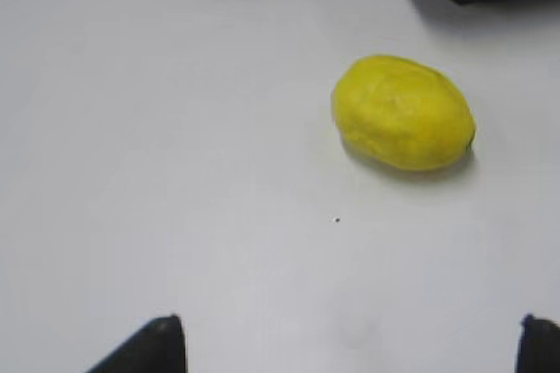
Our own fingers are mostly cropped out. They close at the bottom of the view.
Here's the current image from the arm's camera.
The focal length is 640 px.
the lemon at <404, 112> left-right offset from the gripper axis (centimetres) = right: 2.4
TCP advance needed to reach the lemon at <404, 112> (centimetres) = 16.2
the lemon at <404, 112> up/down from approach axis (gripper frame) (centimetres) = up: 1.1
